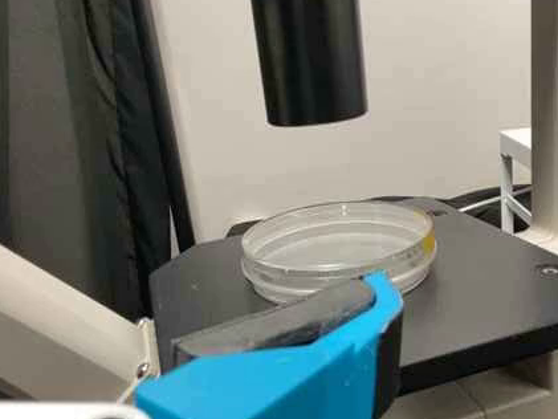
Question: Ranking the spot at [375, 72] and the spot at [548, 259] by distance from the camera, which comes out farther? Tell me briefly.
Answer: The spot at [375, 72], I'd say.

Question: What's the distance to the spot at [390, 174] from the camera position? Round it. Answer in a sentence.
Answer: Its depth is about 111 cm.

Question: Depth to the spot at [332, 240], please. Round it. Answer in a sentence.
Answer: It's about 29 cm away.

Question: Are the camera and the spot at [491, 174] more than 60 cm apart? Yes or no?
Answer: Yes

